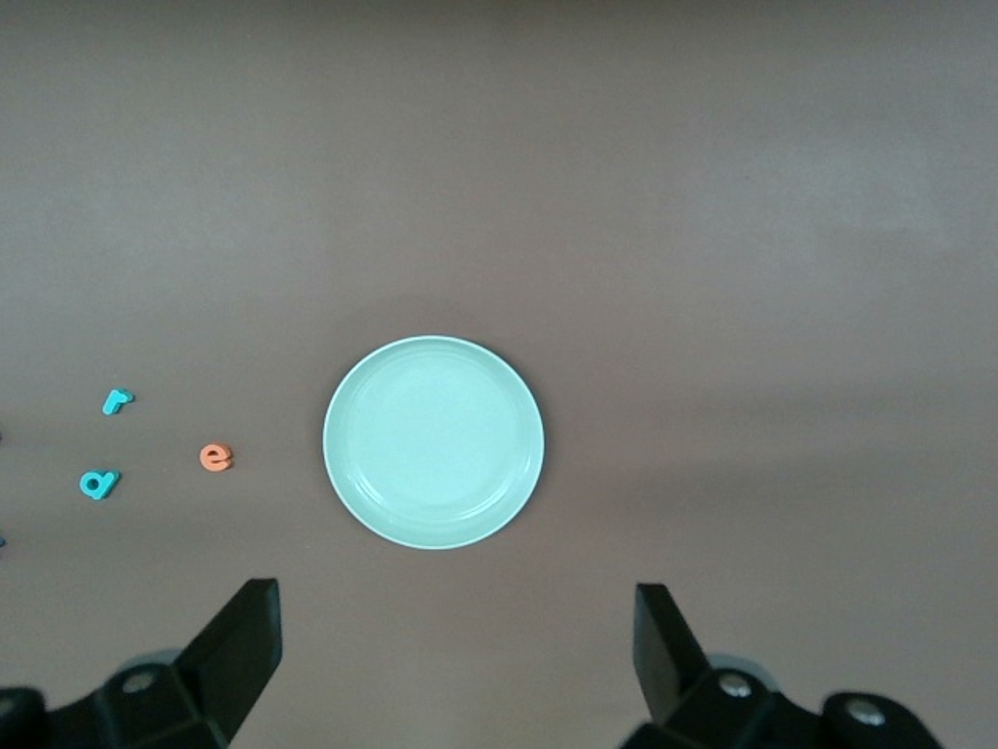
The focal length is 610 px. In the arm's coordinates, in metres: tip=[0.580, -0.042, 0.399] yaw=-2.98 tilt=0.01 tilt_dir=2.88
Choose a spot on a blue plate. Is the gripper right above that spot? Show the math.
Blue plate: at (434, 429)
Going straight down, the gripper lands at: (481, 389)
Offset right in the picture: about -0.045 m
Offset up in the picture: about -0.037 m
Picture right, in the arm's axes = (cos(yaw), sin(yaw)) = (cos(-2.98), sin(-2.98)) = (-0.987, -0.161)
Picture up, in the arm's axes = (-sin(yaw), cos(yaw)) = (0.161, -0.987)
Move = offset right * picture right + offset up * picture up = -0.045 * (-0.987, -0.161) + (-0.037) * (0.161, -0.987) = (0.038, 0.044) m
New position = tip + move = (0.580, -0.042) + (0.038, 0.044) = (0.618, 0.002) m
Distance to move = sqrt(0.038^2 + 0.044^2) = 0.058 m
Lined up (within 0.02 m)? 0.058 >= 0.02, so no
